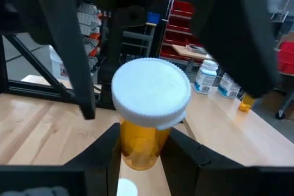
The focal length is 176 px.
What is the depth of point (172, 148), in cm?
7.9
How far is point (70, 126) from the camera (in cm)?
49.4
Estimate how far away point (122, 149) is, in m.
0.09
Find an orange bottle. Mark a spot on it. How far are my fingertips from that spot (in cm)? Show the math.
Where the fingertips would meet: pixel (138, 128), depth ≈ 10.9 cm
Orange bottle: pixel (144, 143), depth ≈ 7.4 cm
Forward = object depth - fingertip depth = 7.4 - 10.9 = -3.5 cm
Right of the fingertips ≈ -0.1 cm
Down from the fingertips ≈ 0.0 cm
Straight-line distance = √(forward² + right² + down²) = √((-3.5)² + (-0.1)² + 0.0²) = 3.5 cm
